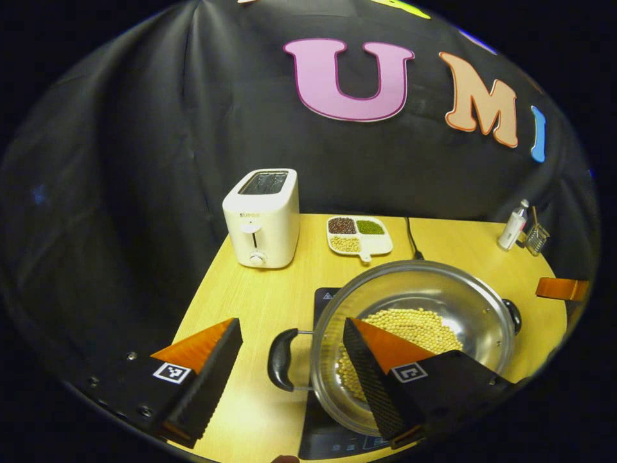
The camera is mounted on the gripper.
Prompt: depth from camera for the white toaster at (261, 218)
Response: 34.1 cm

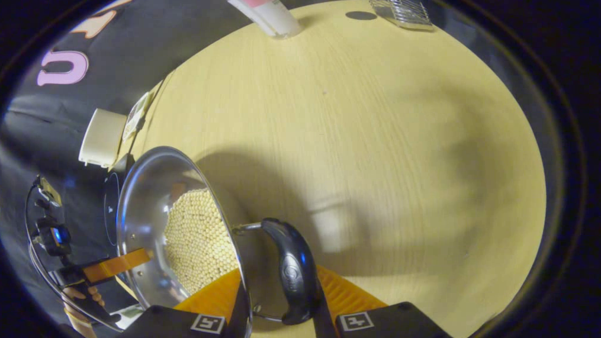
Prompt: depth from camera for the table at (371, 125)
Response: 16.3 cm

